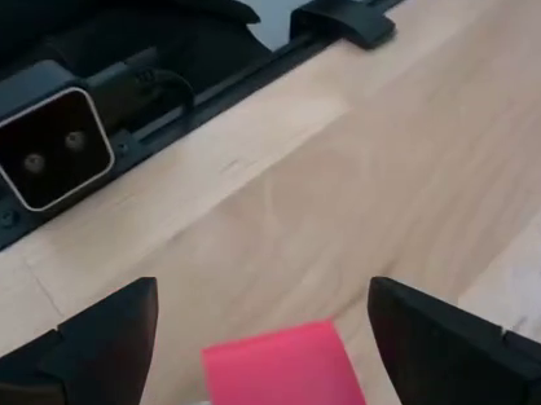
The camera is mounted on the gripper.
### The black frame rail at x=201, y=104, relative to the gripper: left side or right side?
Left, no doubt.

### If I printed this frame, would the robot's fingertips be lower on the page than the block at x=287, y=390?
No.

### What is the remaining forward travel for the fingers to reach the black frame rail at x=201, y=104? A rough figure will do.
Roughly 137 mm.

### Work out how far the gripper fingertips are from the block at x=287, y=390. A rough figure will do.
It's 25 mm.

